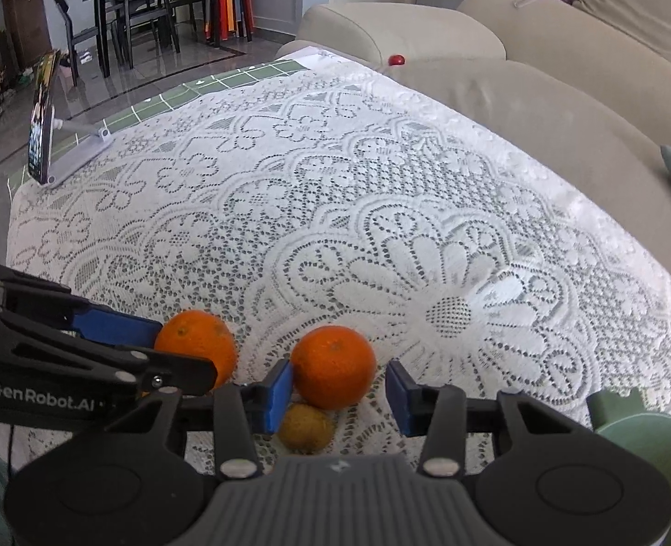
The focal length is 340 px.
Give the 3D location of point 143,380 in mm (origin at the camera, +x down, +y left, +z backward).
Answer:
(40, 73, -112)

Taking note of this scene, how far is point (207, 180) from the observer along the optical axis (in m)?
0.303

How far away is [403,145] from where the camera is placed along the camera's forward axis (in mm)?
355

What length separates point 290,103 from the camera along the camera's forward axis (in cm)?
41.4

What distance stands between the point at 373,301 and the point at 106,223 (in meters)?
0.247

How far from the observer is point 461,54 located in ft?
2.384

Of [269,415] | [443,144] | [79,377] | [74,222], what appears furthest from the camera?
[443,144]

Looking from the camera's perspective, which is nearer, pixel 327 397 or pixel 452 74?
pixel 327 397

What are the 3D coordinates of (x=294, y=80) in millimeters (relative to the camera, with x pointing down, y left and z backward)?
(-301, 64, -476)

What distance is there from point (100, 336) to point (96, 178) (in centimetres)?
25.5

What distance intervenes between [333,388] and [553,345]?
166 mm

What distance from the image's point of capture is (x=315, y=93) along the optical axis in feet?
1.433

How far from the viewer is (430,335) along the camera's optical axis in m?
0.209

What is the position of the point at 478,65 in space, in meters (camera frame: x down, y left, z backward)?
(-0.470, -0.316, -0.626)

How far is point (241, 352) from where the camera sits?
19.7 centimetres

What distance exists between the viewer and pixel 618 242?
0.938ft

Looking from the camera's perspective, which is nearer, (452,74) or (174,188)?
(174,188)

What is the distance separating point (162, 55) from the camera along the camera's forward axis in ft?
7.024

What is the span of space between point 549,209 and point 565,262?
75mm

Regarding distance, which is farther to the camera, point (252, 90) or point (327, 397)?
point (252, 90)

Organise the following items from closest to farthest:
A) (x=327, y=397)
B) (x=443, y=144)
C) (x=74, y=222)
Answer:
(x=327, y=397) → (x=74, y=222) → (x=443, y=144)

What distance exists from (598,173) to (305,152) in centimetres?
41.1

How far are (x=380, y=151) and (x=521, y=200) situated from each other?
0.155 meters
